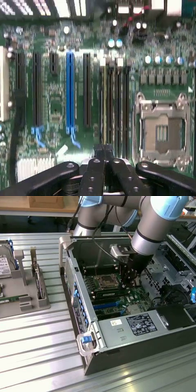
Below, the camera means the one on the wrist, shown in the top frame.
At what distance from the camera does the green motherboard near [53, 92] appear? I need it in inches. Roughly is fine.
8 in
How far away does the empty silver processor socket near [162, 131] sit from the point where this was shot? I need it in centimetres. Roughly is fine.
21 cm
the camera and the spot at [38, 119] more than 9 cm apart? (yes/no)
Yes
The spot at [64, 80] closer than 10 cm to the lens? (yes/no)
No
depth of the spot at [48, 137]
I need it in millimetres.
202 mm
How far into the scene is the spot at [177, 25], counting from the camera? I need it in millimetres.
198 mm
